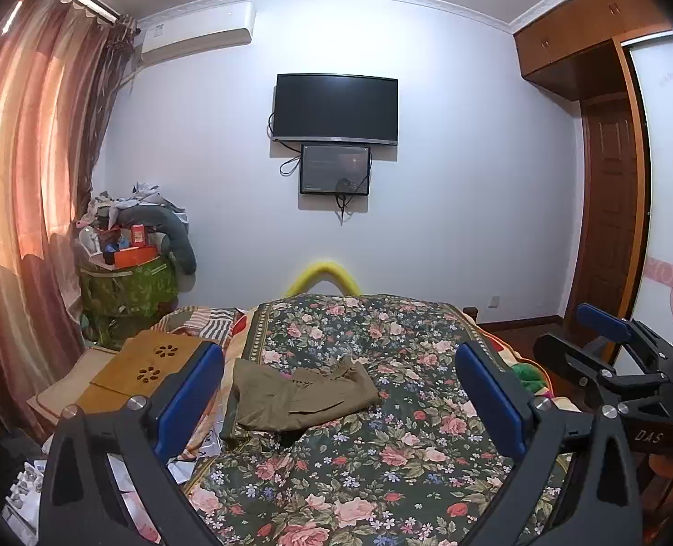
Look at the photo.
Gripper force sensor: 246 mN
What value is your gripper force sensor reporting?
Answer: 246 mN
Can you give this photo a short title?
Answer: Bedroom with a floral bedspread
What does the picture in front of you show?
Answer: It shows a bedroom where a crumpled olive-green garment lies on a dark floral bedspread, with dark gripper arms with blue pads in the foreground.
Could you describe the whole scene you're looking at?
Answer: You are looking across a bed with a dark green floral cover and a crumpled olive garment on it, towards a pale wall with a black screen and a smaller dark panel below it. An air conditioner hangs at the upper left near orange-toned curtains, above a green container piled with clothes and other items. On the right are wooden cabinets and a brown door, and dark gripper parts with blue pads reach in from the sides.
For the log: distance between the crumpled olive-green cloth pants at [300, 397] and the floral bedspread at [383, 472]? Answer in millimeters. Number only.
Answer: 267
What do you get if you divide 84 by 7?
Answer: Dividing 84 by 7 gives 12.
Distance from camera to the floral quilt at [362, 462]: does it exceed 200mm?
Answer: yes
